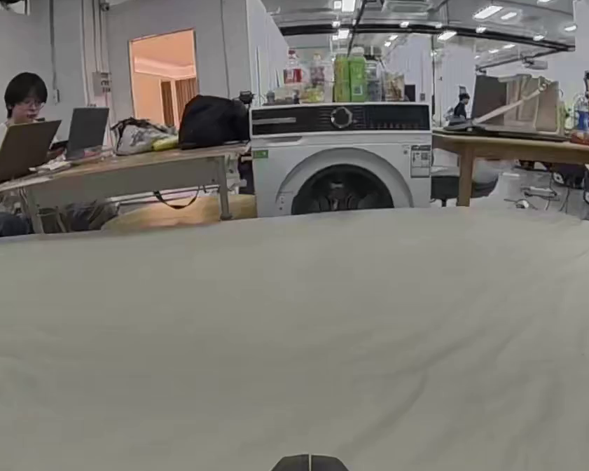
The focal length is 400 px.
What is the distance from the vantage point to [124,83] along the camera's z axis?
5.80 m

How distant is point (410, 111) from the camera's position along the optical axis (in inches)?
47.57

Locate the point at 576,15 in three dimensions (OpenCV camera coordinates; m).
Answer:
(4.397, -3.686, 4.729)

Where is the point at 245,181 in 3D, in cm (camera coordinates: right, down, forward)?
(-16.9, -18.6, 136.5)

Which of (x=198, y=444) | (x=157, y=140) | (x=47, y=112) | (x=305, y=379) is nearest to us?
(x=198, y=444)

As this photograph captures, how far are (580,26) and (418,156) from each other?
6.19 m

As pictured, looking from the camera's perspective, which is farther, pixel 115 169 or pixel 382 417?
pixel 115 169

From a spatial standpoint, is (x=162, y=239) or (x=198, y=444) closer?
(x=198, y=444)

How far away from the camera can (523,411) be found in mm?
270

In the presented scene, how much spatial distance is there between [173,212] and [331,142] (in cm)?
81.1

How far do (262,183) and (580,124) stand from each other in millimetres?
1322

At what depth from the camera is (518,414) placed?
0.27 metres

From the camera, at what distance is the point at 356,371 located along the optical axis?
350 mm

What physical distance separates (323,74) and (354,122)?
388 mm

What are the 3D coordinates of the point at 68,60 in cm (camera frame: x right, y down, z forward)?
(-336.8, -271.6, 508.4)

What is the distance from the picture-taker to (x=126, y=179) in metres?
1.20

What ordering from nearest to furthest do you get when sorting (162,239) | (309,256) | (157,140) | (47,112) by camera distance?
(309,256) < (162,239) < (157,140) < (47,112)

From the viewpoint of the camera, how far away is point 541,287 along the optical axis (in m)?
0.49

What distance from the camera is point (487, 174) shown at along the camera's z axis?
1966 millimetres

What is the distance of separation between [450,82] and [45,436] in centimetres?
835.8

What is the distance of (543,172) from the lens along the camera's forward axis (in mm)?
4766

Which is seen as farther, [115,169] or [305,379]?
[115,169]

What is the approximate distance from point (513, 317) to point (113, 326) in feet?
1.61
